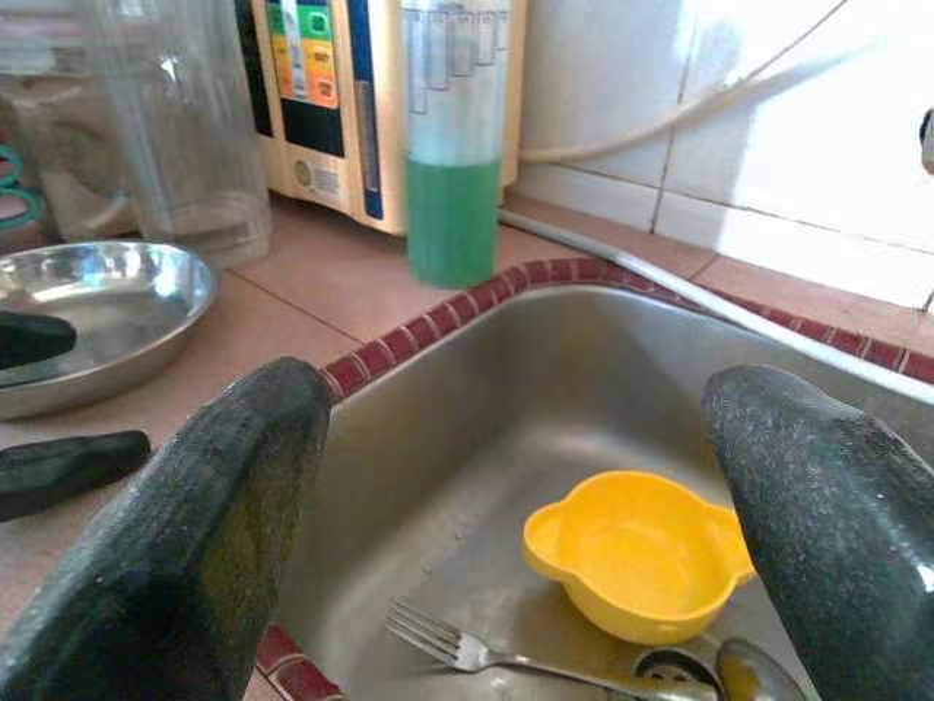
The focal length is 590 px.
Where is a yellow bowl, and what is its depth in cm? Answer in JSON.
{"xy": [650, 558], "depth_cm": 37.6}
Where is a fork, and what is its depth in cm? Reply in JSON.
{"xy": [453, 646], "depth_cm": 34.8}
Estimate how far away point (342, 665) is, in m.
0.337
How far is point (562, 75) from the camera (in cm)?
47.2
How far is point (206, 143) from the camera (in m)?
0.370
